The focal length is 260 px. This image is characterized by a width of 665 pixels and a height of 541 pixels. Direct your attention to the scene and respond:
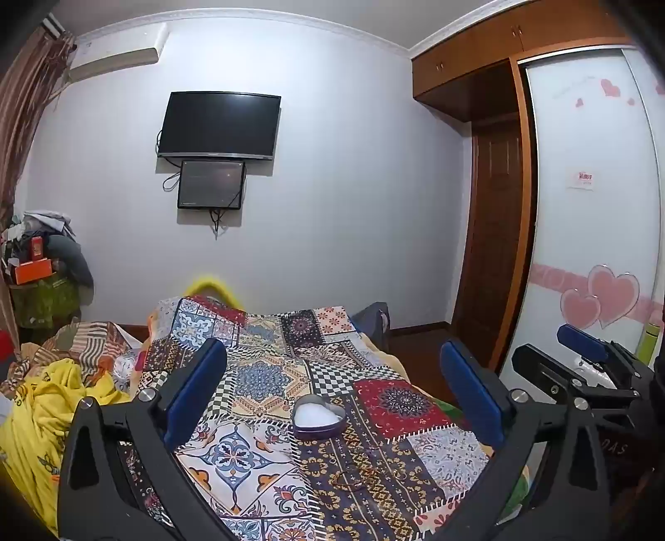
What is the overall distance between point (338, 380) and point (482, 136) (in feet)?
7.636

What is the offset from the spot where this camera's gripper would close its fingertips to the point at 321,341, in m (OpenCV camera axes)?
(-0.041, 0.224, 0.750)

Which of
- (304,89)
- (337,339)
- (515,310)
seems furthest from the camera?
(304,89)

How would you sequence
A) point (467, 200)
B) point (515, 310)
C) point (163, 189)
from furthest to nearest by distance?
point (467, 200) → point (163, 189) → point (515, 310)

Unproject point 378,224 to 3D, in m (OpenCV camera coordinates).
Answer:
(0.328, -0.315, 1.832)

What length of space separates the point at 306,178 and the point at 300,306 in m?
0.862

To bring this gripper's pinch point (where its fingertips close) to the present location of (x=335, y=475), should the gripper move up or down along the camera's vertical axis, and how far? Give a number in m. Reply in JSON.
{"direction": "down", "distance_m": 0.272}

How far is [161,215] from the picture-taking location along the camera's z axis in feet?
4.205

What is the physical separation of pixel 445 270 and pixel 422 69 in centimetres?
179.3

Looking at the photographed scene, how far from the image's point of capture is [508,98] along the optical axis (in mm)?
1223

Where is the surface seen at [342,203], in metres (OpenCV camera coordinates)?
(0.060, -0.440, 1.698)

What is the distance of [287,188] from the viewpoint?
60.89 inches

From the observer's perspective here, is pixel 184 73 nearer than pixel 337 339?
No

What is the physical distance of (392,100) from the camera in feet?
5.450

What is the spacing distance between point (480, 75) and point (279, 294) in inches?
79.23

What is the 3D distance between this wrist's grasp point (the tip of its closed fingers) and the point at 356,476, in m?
0.319

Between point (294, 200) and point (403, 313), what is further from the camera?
point (403, 313)

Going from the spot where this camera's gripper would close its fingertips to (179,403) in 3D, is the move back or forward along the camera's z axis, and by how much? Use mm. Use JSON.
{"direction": "back", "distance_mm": 64}

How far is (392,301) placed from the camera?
2.021m

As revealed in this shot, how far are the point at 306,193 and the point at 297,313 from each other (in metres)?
0.869

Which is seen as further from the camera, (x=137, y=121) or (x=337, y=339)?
(x=137, y=121)

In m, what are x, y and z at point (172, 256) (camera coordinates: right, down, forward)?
(-0.998, -0.069, 1.361)

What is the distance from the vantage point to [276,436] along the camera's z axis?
0.366m

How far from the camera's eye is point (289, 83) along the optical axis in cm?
138.1

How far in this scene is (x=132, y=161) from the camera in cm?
112.5

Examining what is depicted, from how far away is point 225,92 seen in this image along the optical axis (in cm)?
119.5

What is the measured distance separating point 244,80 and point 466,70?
1468 millimetres
